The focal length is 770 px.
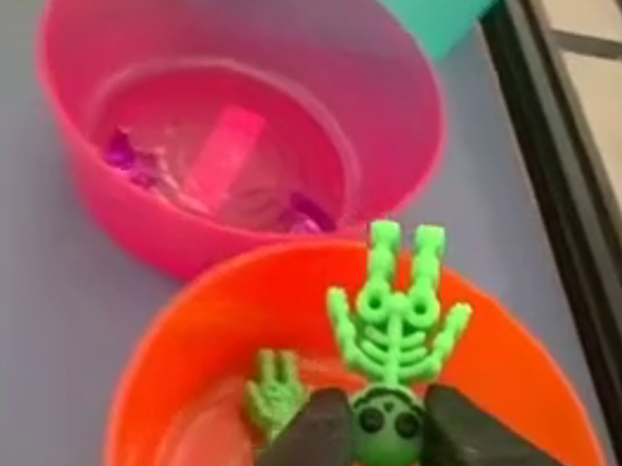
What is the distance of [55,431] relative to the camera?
19.2 cm

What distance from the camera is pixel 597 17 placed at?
1.980m

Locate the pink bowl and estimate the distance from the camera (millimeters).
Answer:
(240, 95), 275 millimeters

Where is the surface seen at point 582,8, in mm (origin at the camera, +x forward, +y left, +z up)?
(1984, -683, 560)

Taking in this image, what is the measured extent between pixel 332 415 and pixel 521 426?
4.87 inches

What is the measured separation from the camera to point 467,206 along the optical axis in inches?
11.21

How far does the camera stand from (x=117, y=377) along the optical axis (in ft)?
0.675

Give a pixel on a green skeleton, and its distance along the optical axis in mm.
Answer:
(386, 344), 104 mm

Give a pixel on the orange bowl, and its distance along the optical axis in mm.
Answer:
(486, 356), 205 mm

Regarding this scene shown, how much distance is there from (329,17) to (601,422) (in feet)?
0.533

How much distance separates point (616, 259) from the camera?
272 mm

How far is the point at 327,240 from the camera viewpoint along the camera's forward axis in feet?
0.641

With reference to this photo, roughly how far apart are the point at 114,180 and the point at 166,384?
5.5 cm

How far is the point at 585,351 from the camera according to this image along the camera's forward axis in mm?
261

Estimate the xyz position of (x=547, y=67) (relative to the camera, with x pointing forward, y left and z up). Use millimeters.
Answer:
(323, -97, 67)

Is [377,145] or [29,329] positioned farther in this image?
[377,145]

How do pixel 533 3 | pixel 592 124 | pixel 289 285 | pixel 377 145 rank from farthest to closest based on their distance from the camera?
pixel 592 124, pixel 533 3, pixel 377 145, pixel 289 285

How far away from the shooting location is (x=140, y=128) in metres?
0.255

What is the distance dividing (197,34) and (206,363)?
0.415 ft

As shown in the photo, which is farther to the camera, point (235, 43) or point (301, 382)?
point (235, 43)
